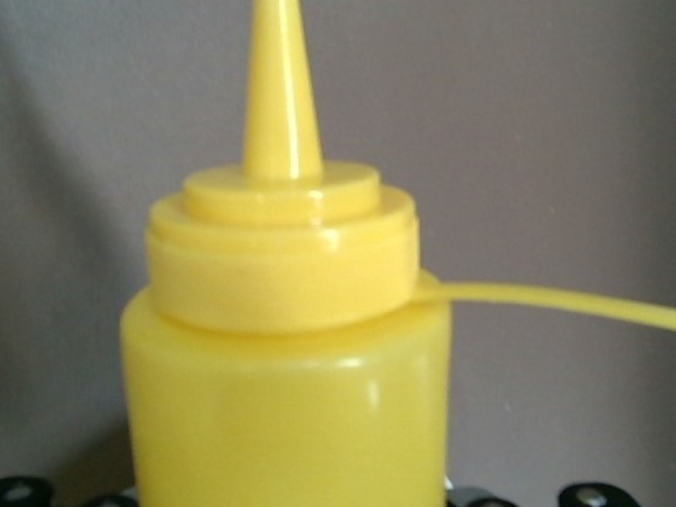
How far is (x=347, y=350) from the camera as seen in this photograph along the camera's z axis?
3.30 inches

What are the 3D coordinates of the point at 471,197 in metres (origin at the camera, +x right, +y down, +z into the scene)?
(0.060, -0.025, 0.279)

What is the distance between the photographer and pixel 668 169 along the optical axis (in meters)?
0.374

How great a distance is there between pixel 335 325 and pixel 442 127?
187mm

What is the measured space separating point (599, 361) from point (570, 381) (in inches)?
1.18

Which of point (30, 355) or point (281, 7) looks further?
point (30, 355)

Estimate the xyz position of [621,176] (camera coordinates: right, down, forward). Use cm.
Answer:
(15.8, -4.3, 34.4)

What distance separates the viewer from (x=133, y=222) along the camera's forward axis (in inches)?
7.72

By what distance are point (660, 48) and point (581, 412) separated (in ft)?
0.722

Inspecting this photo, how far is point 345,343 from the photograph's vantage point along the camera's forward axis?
85 millimetres

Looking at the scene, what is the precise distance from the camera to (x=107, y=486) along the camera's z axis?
216 mm

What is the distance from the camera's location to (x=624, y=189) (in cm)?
35.0

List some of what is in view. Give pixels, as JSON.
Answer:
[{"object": "strap", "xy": [625, 312]}]

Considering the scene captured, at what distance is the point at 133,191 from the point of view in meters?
0.193

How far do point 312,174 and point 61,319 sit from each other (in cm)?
12.9

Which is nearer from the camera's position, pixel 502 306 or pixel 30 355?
pixel 30 355

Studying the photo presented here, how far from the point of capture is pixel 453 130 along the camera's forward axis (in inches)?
10.31

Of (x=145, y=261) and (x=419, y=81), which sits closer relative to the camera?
(x=145, y=261)
